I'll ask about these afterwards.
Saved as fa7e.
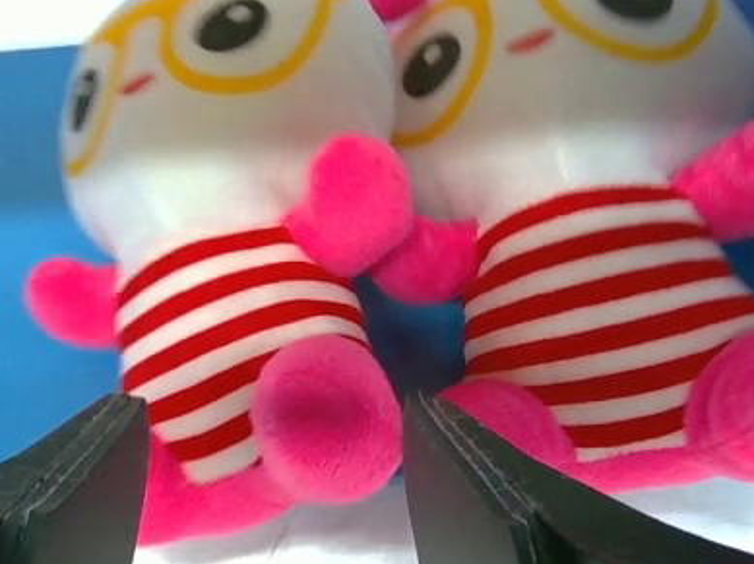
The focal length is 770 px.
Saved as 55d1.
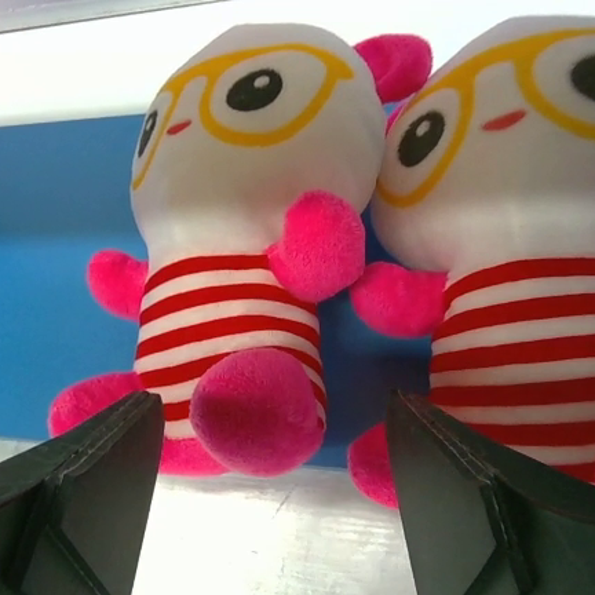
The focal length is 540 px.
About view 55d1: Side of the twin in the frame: right.
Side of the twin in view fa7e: right.
